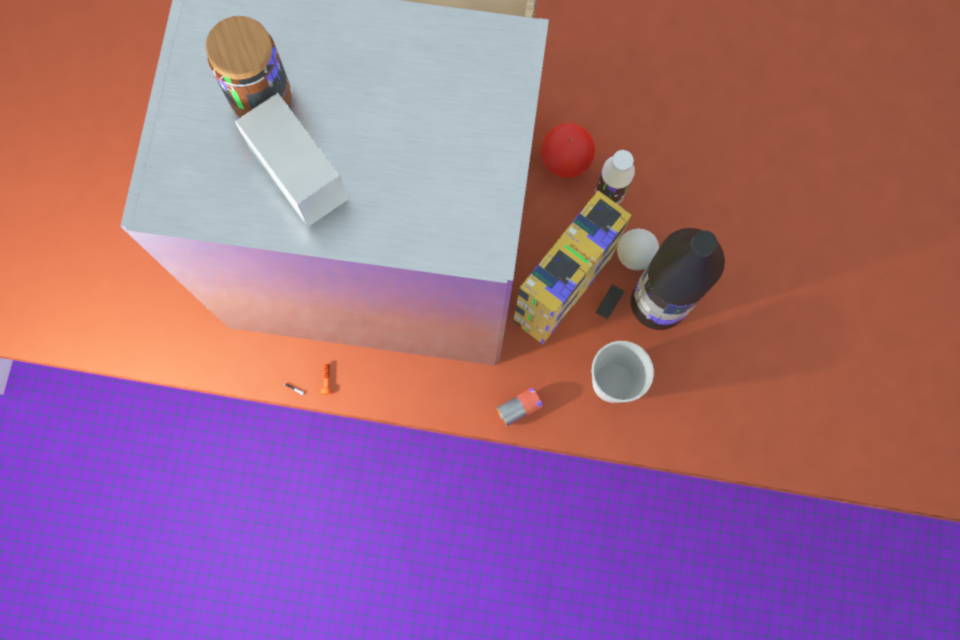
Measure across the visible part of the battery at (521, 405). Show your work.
True size: about 6.2 cm
Edges: (500, 417), (537, 397)
Size in pixels = sqrt((537 - 500)^2 + (417 - 397)^2) = 42 px
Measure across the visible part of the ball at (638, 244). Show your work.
True size: about 6.0 cm
Edges: (626, 265), (647, 231)
Size in pixels = sqrt((647 - 626)^2 + (265 - 231)^2) = 40 px
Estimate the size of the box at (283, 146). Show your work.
True size: about 12.7 cm
Edges: (255, 108), (330, 210)
Size in pixels = sqrt((330 - 255)^2 + (210 - 108)^2) = 127 px
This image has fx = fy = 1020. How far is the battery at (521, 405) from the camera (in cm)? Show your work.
Depth = focal length * true size / size in pixels = 1020 * 6.2 / 42 = 150.6 cm
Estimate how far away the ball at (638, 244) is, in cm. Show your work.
Depth = focal length * true size / size in pixels = 1020 * 6.0 / 40 = 153.0 cm
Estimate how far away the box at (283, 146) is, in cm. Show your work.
Depth = focal length * true size / size in pixels = 1020 * 12.7 / 127 = 102.0 cm
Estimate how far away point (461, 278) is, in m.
1.08
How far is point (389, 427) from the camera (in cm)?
214.7
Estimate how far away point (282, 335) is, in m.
1.54
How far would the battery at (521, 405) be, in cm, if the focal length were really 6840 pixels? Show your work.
Depth = focal length * true size / size in pixels = 6840 * 6.2 / 42 = 1009.7 cm
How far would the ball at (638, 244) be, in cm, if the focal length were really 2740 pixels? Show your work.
Depth = focal length * true size / size in pixels = 2740 * 6.0 / 40 = 411.0 cm
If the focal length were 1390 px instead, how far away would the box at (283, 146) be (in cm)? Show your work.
Depth = focal length * true size / size in pixels = 1390 * 12.7 / 127 = 139.0 cm
